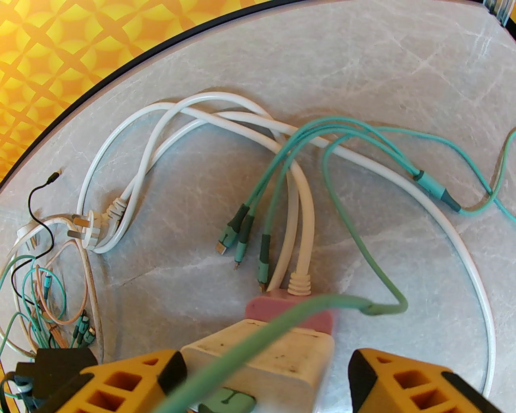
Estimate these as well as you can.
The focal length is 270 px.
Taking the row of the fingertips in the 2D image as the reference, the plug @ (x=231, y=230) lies above it.
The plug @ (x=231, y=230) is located 10 centimetres from the end effector's fingertips.
